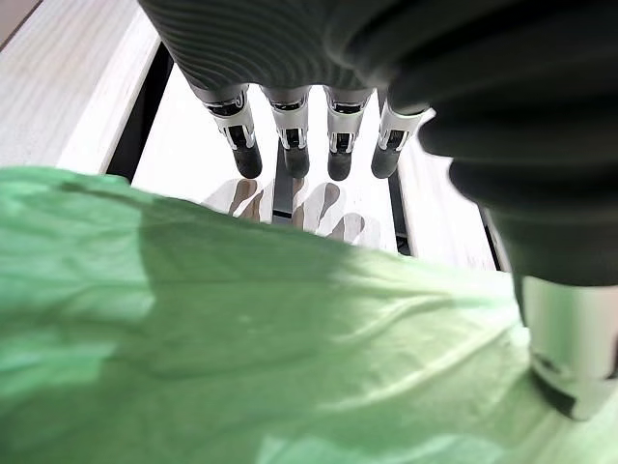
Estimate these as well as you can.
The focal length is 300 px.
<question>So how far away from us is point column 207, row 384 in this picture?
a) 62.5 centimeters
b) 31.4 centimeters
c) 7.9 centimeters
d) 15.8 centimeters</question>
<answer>c</answer>
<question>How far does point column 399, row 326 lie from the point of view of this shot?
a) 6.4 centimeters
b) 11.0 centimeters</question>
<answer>b</answer>
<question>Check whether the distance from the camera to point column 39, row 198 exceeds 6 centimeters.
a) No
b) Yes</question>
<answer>b</answer>
